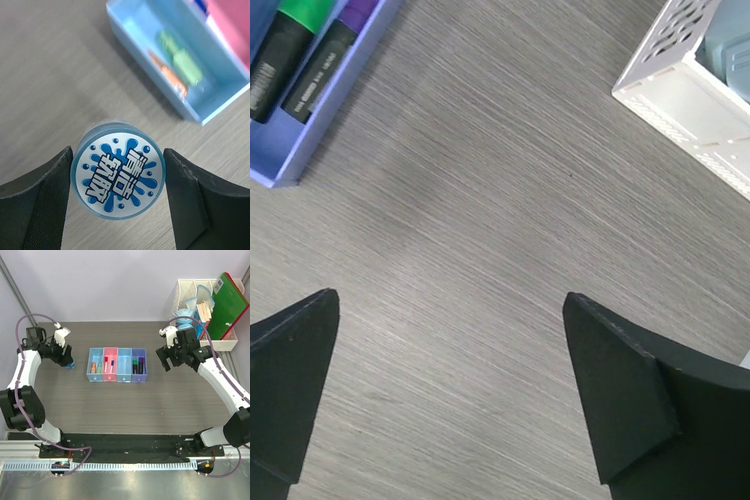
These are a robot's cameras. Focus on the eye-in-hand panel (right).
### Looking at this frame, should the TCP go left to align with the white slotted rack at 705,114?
No

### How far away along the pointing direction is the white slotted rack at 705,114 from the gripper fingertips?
About 17.7cm

